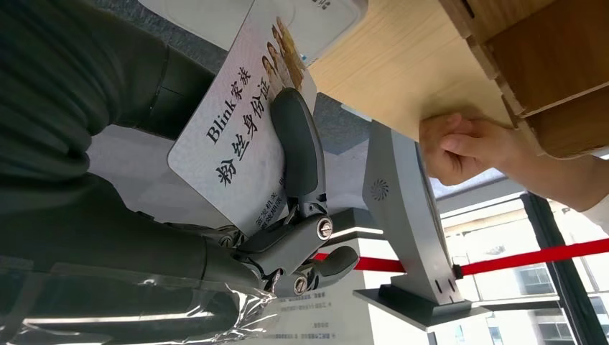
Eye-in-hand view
What's the depth to the spot at pixel (323, 129)?
A. 247.6 cm B. 174.7 cm C. 123.2 cm
Answer: B. 174.7 cm
What's the depth to the spot at pixel (538, 126)?
A. 17.9 cm B. 35.7 cm C. 71.1 cm
Answer: A. 17.9 cm
What's the depth to the spot at pixel (584, 121)?
A. 15.6 cm B. 28.1 cm
Answer: A. 15.6 cm
